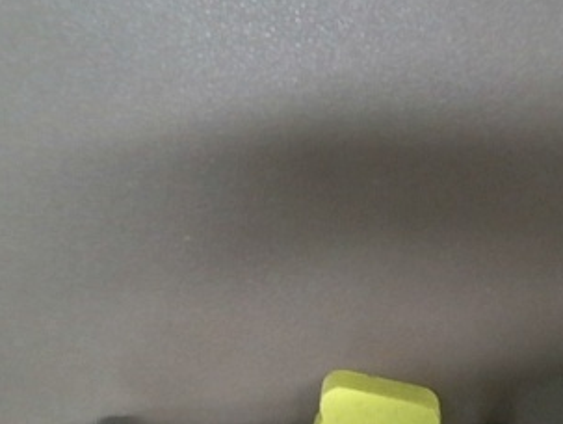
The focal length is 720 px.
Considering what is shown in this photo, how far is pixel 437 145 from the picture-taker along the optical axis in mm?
137

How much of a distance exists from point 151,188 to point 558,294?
0.084 meters

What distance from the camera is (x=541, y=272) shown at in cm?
13.9

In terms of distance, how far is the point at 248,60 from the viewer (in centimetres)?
13.9

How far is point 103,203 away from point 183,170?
18 mm

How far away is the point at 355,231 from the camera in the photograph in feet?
0.467

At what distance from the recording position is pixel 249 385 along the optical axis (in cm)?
15.2

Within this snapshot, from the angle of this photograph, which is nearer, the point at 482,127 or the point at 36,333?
the point at 482,127

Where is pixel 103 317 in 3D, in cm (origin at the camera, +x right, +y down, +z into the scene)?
(-3.7, 2.2, 15.4)

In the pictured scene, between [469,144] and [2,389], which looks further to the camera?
[2,389]

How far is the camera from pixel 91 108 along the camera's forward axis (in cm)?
14.5

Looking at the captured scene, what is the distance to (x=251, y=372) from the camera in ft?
0.497

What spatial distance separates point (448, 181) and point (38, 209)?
8.3 cm

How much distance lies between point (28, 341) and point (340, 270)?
68 mm

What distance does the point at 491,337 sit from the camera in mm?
143

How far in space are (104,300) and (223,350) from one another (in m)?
0.027

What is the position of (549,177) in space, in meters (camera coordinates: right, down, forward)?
(0.052, -0.007, 0.135)

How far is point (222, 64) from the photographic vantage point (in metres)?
0.139

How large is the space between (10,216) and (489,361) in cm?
10.2

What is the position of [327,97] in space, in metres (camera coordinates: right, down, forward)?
(0.009, -0.022, 0.138)
